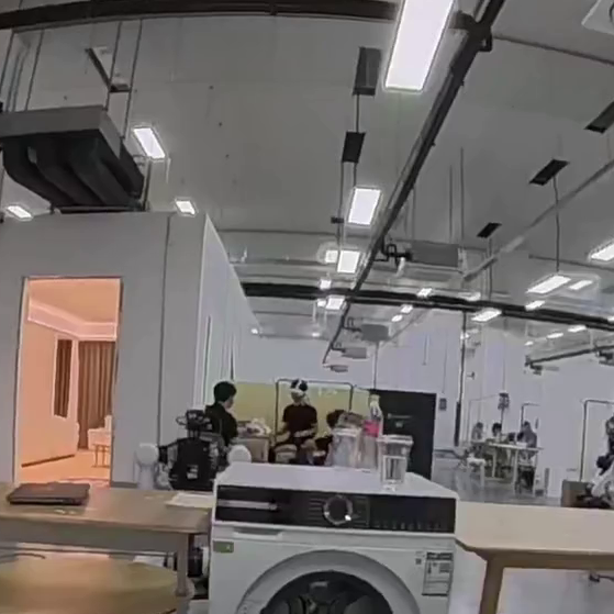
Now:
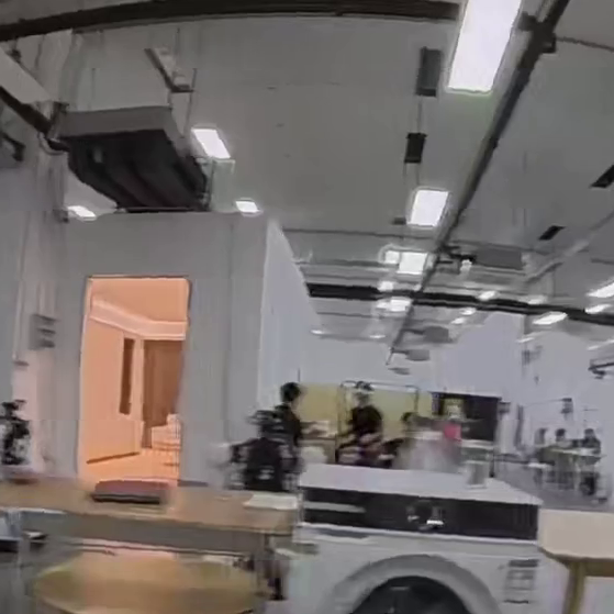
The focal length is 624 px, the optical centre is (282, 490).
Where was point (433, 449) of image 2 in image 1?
[355, 445]
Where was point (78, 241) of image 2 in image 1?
[14, 242]
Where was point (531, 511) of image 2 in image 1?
[448, 504]
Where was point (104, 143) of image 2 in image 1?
[39, 143]
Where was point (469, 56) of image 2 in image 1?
[404, 55]
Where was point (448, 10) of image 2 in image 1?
[386, 9]
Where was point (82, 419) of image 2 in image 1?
[18, 421]
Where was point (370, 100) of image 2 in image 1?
[308, 99]
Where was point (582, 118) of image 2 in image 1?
[519, 115]
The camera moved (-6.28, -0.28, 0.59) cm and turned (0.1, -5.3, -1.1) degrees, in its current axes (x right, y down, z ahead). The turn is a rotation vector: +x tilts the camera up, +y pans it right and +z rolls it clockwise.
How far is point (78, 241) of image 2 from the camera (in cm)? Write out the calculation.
Same point in image 1: (14, 242)
Lens distortion: too large to triangulate
Depth ≈ 624.5 cm
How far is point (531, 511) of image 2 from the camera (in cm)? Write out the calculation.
Same point in image 1: (448, 504)
Lens distortion: too large to triangulate
Depth ≈ 139.9 cm
